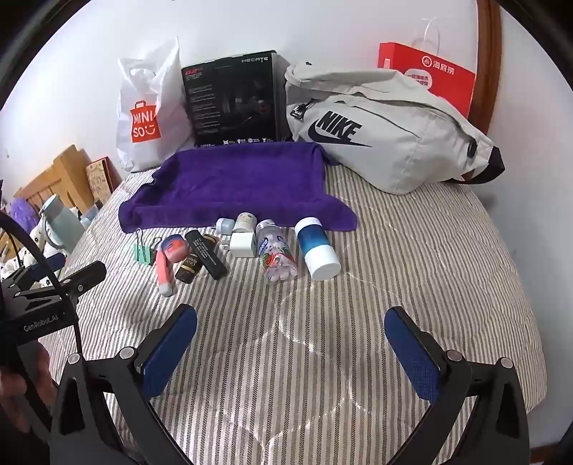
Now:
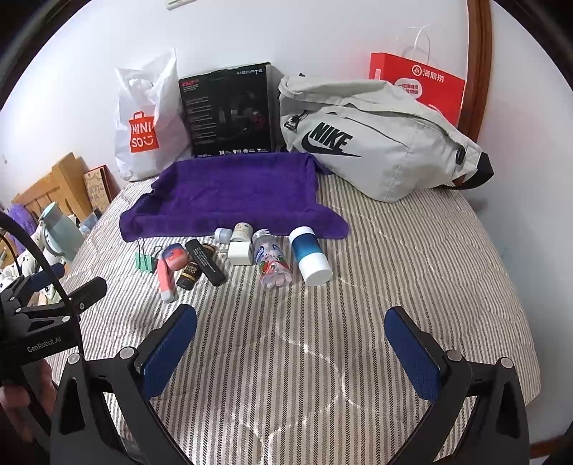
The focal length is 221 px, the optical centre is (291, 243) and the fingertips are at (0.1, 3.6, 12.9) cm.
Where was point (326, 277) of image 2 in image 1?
[333, 271]
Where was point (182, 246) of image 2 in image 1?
[182, 238]
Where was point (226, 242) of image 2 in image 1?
[228, 233]
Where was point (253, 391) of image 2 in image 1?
[253, 392]
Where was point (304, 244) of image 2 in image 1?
[311, 236]
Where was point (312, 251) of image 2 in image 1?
[319, 243]
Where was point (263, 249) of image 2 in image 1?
[267, 240]
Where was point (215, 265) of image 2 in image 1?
[216, 257]
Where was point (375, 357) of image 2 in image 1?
[384, 358]
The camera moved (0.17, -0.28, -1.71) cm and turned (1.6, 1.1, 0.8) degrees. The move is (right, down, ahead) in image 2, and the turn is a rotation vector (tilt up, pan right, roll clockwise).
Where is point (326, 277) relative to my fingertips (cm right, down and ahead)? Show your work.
Same point in image 1: (333, 271)
Lens distortion: small
With the camera's turn undone = (333, 271) rotated by (-1.6, -1.1, -0.8) degrees = (329, 277)
Disparity in x = 329 - 326 = 3 px, too small to triangulate
Estimated depth ≈ 26.5 cm
Right of the camera ≈ 4.3 cm
Down from the camera ≈ 4.2 cm
From the fingertips = (right, down, depth) - fingertips = (4.3, 4.2, 26.5) - (0.1, 3.6, 12.9) = (4.2, 0.6, 13.6) cm
Between the fingers? no
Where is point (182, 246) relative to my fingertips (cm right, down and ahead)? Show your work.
Same point in image 1: (182, 238)
Lens distortion: small
With the camera's turn undone = (182, 238) rotated by (-1.6, -1.1, -0.8) degrees = (177, 246)
Disparity in x = 177 - 182 = -5 px, too small to triangulate
Estimated depth ≈ 30.6 cm
Right of the camera ≈ -16.5 cm
Down from the camera ≈ 0.6 cm
From the fingertips = (right, down, depth) - fingertips = (-16.5, 0.6, 30.6) - (0.1, 3.6, 12.9) = (-16.6, -3.0, 17.7) cm
Between the fingers? no
